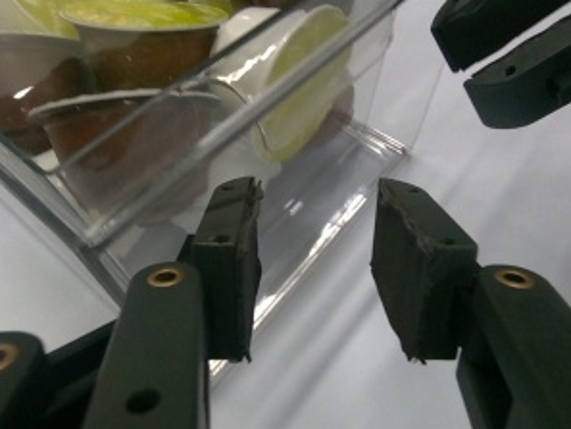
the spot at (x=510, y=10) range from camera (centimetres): 13.2
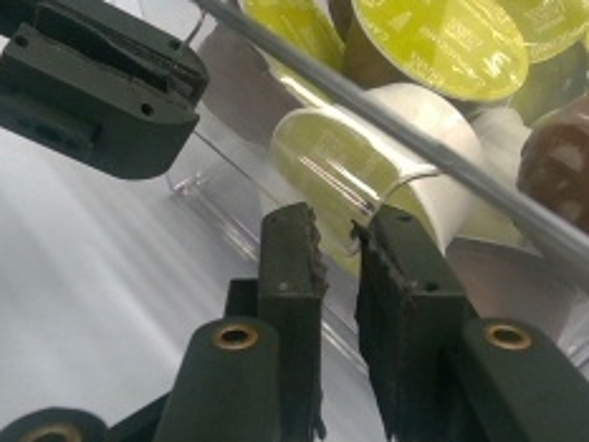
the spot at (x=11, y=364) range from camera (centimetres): 18.5
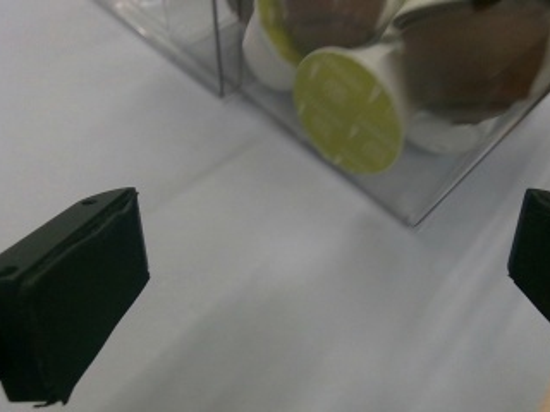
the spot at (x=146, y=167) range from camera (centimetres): 17.1
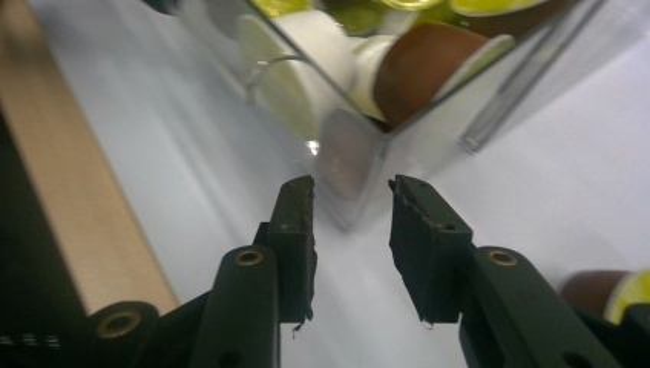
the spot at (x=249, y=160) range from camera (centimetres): 19.8
